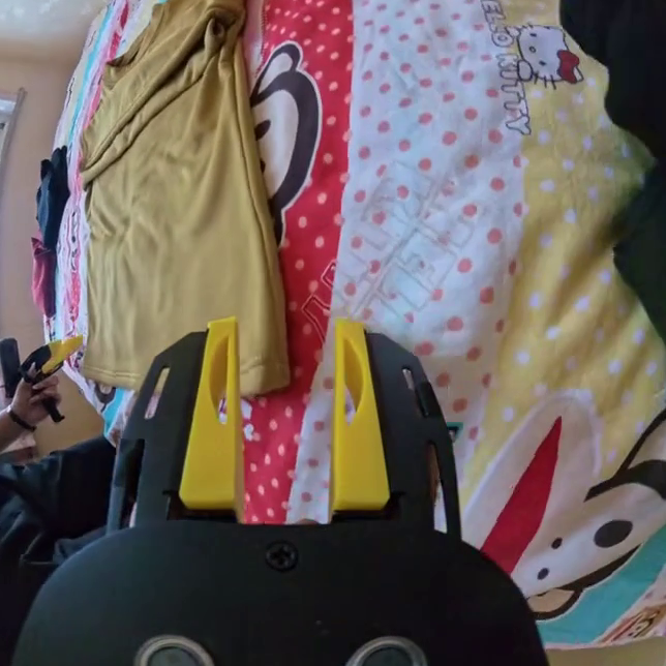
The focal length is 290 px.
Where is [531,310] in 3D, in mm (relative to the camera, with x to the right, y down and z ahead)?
(105, -11, 136)

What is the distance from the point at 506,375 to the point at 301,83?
10.08 inches

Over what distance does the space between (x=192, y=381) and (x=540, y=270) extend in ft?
0.55

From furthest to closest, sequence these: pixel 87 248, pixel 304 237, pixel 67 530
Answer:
1. pixel 87 248
2. pixel 67 530
3. pixel 304 237

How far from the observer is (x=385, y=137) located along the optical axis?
0.16 m

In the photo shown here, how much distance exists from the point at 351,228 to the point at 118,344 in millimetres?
382

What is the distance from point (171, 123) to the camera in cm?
27.5

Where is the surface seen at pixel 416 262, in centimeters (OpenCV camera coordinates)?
(4.9, -4.1, 16.5)

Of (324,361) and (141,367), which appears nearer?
(324,361)

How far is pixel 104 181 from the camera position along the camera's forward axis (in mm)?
375

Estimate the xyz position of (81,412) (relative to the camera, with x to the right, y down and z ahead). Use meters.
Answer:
(-1.535, 0.501, 1.303)

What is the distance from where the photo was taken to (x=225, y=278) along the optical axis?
238 millimetres

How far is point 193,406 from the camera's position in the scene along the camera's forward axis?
2.95 inches

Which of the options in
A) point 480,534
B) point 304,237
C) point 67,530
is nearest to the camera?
point 480,534

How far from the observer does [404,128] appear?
15.7 cm

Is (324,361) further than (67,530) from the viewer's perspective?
No

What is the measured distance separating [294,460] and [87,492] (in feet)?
1.56

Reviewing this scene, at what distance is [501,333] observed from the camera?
0.472 feet

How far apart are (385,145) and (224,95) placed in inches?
7.50

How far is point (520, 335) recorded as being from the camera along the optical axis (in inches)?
5.47

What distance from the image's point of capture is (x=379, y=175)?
170 millimetres

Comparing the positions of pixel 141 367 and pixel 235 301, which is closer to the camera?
pixel 235 301

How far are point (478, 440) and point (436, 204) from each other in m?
0.14
